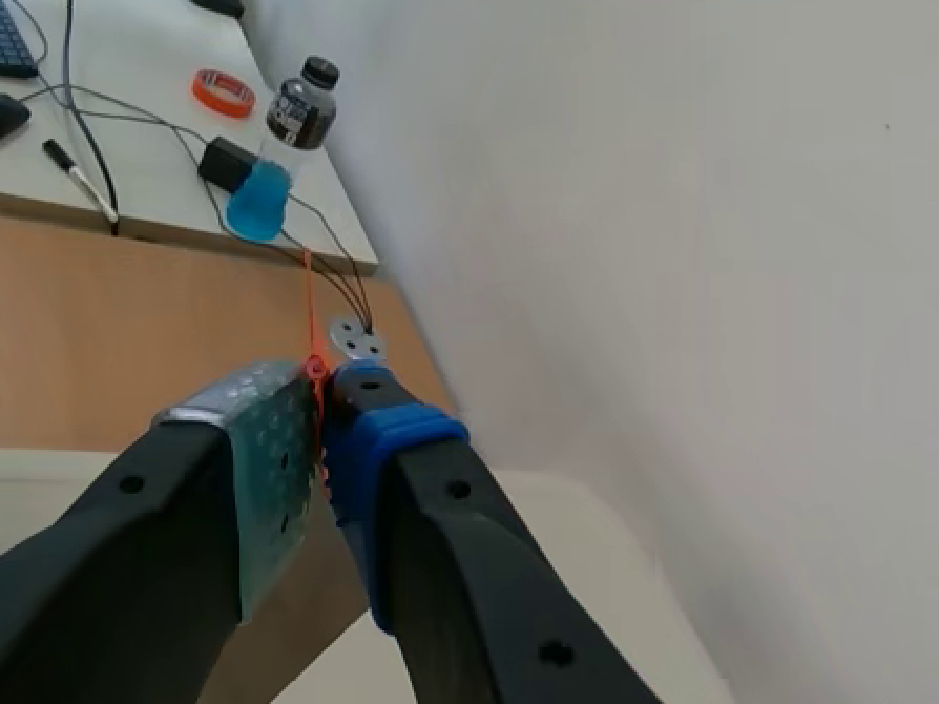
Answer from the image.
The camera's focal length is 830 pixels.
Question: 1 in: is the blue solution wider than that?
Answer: yes

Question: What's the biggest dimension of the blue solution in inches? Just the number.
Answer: 3.8

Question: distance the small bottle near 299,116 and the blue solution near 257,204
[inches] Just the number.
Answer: 5.1

